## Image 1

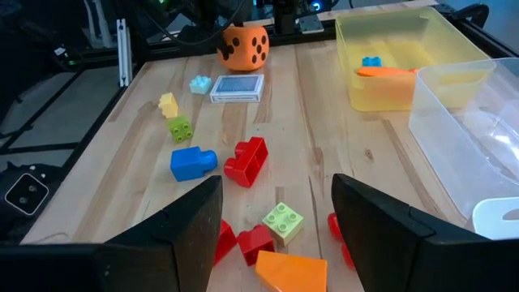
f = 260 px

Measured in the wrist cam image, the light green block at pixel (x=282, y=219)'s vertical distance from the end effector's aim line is 117 mm down.
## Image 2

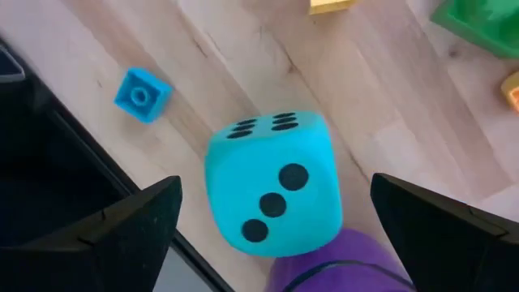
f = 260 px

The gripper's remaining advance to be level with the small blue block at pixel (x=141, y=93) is 115 mm.
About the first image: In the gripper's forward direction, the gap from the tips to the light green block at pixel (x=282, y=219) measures 139 mm.
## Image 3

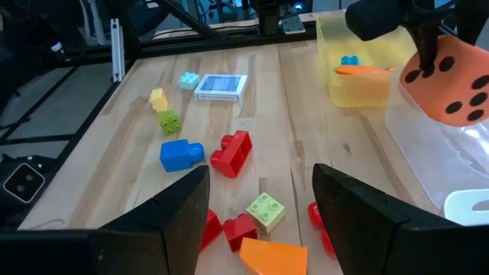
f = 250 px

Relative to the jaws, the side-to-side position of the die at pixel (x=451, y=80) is 214 mm right.
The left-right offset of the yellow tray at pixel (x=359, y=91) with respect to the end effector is 177 mm right.
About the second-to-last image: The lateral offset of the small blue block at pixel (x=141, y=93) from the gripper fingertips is 104 mm left.
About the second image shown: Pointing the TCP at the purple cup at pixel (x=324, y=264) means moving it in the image down.
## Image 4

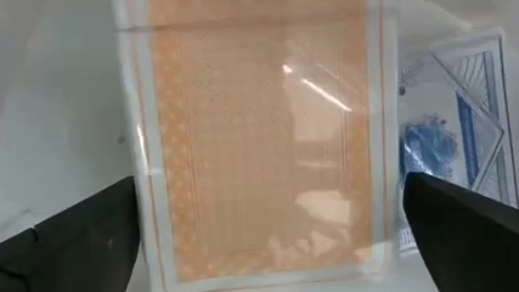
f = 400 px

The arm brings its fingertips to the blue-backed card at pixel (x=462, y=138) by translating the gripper 60 mm right, 8 mm up and 24 mm forward.
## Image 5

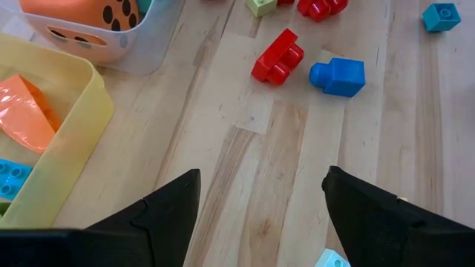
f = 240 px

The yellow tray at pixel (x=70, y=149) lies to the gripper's left.
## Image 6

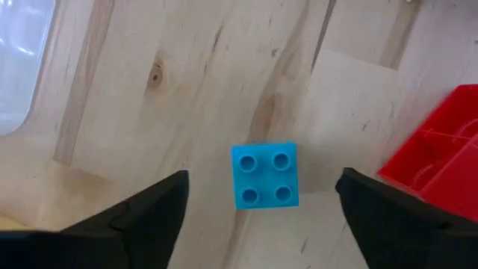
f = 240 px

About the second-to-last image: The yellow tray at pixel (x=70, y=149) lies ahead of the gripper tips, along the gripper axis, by 105 mm.
